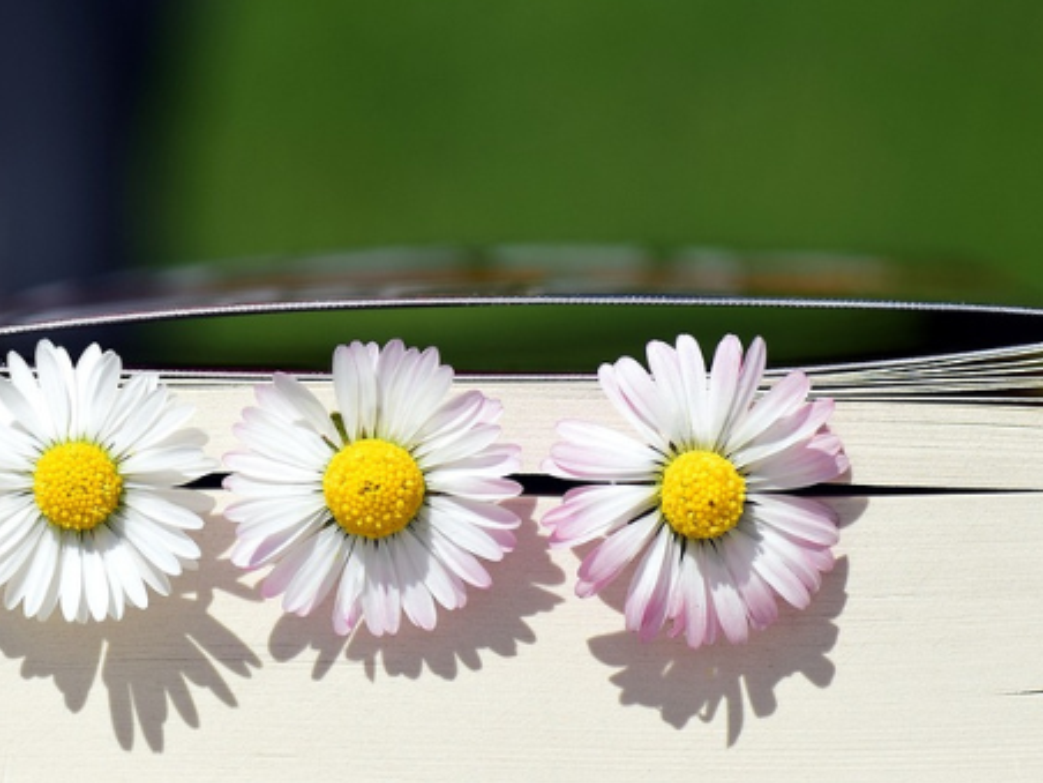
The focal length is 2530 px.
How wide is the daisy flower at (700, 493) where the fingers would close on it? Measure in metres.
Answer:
Approximately 0.024 meters
